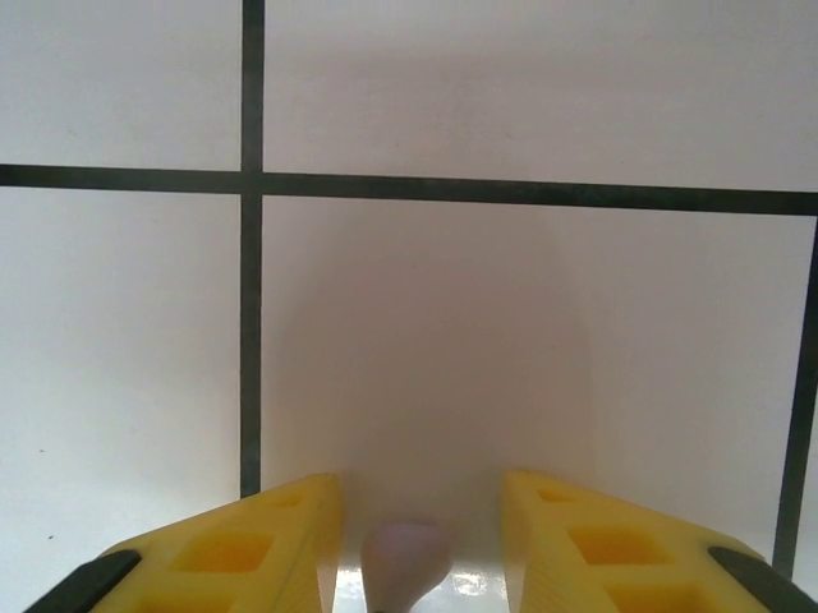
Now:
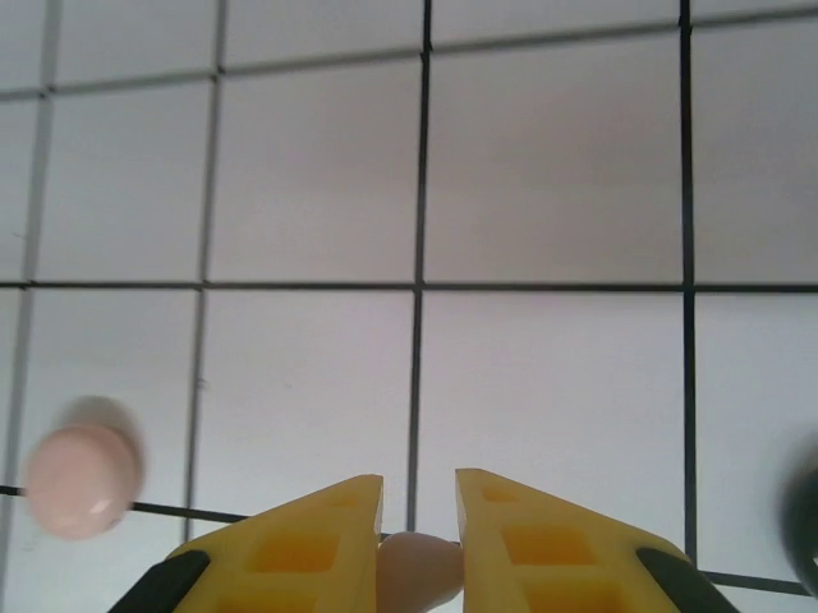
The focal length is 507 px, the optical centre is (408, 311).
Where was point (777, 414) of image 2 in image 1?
out of view
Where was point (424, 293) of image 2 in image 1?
[265, 198]
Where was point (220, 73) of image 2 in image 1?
out of view
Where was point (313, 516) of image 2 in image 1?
on the gripper
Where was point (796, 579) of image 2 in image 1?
out of view
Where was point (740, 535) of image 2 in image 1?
out of view
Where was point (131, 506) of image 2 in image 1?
out of view
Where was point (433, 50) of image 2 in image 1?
out of view
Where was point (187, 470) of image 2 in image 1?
out of view
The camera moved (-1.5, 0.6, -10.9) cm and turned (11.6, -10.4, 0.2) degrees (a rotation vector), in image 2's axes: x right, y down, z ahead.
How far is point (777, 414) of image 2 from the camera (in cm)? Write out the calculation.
Match in image 1: out of view, so can't triangulate
Depth by eye ≈ 17.1 cm
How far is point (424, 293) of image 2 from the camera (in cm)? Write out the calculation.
Match in image 1: (265, 198)
Lens distortion: small
Corrected for the turn = (265, 198) rotated by (-11.6, 10.4, -0.2) degrees = (363, 305)
Shift in x = 363 - 424 = -61 px
Pixels from centre = 363 - 408 = -45 px
Depth = (focal length × move right - pixels from centre × move ahead) / shift = (507 × (-1.5) - (-45) × (-10.9)) / (-61) = (-760.5 - 490.5) / (-61) = -1251 / (-61) = 20.5 cm
